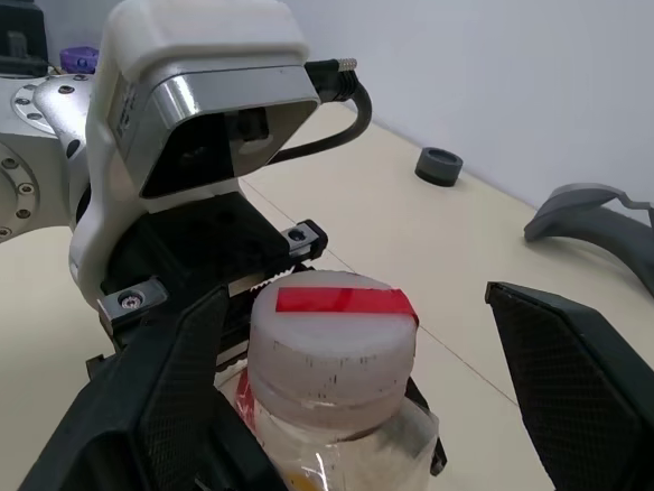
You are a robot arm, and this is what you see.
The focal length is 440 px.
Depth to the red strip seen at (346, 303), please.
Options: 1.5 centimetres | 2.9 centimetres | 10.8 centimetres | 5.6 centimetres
10.8 centimetres
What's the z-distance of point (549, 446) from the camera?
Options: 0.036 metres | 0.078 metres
0.078 metres
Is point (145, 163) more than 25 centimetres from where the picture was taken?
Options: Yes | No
No
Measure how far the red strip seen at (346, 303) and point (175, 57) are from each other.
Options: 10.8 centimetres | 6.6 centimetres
6.6 centimetres
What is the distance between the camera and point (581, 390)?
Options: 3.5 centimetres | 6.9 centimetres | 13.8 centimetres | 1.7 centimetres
6.9 centimetres
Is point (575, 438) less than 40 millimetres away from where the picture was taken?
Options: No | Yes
No
